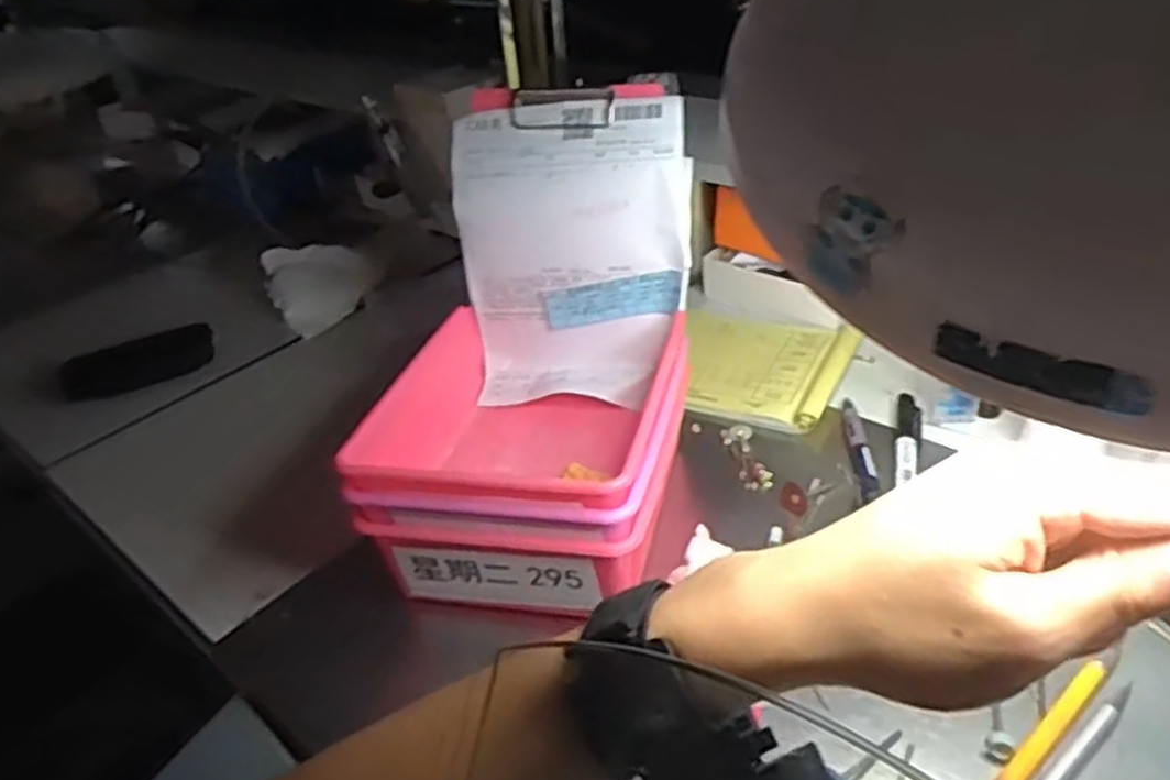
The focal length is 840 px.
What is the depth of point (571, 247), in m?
0.519
